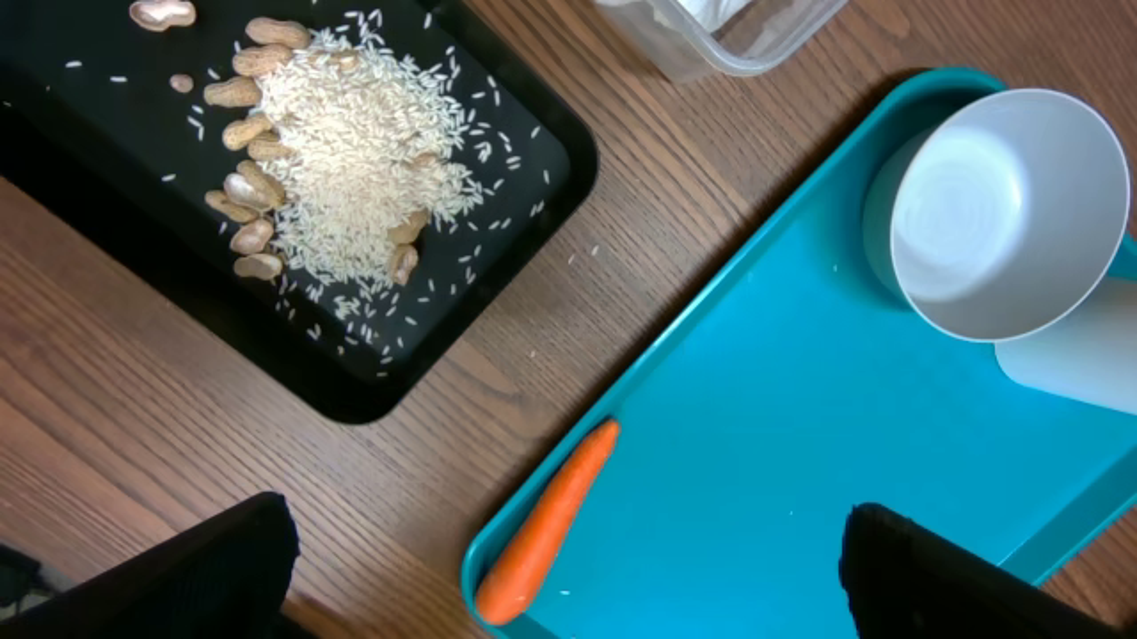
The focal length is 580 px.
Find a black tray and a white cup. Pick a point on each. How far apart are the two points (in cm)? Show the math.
Black tray: at (96, 134), depth ~ 27.6 cm
White cup: at (1001, 210), depth ~ 31.5 cm
Offset across the image ~ 46.8 cm
Depth offset = 31.5 - 27.6 = 3.9 cm
Distance = sqrt(offset across the image**2 + depth offset**2) = sqrt(46.8**2 + 3.9**2) = 47.0 cm
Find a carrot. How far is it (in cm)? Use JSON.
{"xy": [510, 584], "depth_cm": 32.0}
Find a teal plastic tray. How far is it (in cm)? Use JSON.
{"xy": [800, 405], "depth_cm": 34.0}
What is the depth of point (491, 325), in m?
0.317
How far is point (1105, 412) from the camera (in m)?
0.356
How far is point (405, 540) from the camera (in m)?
0.344
